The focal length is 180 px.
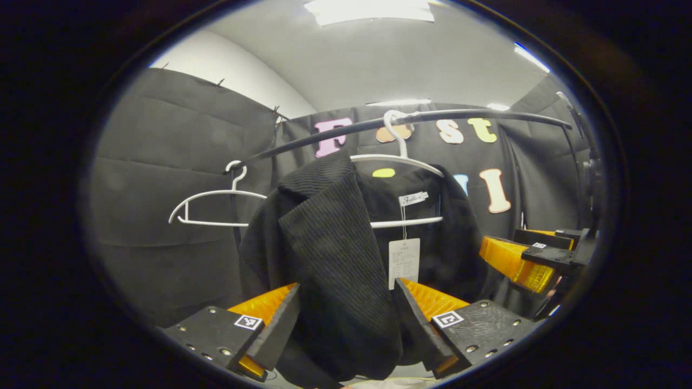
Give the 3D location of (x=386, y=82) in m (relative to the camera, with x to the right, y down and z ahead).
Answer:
(0.579, -1.884, 1.949)

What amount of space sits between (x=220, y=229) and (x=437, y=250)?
0.979 metres

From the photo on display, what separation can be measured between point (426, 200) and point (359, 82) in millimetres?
2614

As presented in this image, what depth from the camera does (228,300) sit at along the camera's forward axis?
0.628m

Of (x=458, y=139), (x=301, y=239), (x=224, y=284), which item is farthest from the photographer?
(x=458, y=139)

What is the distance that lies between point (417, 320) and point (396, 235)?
185 mm

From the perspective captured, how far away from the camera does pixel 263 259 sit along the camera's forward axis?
149 mm

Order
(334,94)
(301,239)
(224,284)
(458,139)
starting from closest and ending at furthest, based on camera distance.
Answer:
1. (301,239)
2. (224,284)
3. (458,139)
4. (334,94)

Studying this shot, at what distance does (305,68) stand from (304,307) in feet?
8.963

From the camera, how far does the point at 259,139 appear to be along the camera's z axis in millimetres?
1132

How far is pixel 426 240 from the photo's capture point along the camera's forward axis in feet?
0.823

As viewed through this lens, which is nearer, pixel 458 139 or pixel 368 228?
pixel 368 228

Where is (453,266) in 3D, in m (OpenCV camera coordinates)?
(0.166, 0.123, 0.210)

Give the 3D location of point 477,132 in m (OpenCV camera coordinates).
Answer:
(0.882, -0.488, 0.837)

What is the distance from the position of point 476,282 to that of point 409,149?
98.0 centimetres

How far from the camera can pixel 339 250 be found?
133 mm

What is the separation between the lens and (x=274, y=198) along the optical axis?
0.537 feet

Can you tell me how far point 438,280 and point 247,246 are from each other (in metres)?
0.275

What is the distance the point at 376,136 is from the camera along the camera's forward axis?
110.7cm

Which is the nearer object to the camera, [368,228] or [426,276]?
[368,228]

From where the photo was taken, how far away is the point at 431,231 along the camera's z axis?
0.253 meters

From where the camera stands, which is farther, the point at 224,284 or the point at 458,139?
the point at 458,139

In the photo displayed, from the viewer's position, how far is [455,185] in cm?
24.9
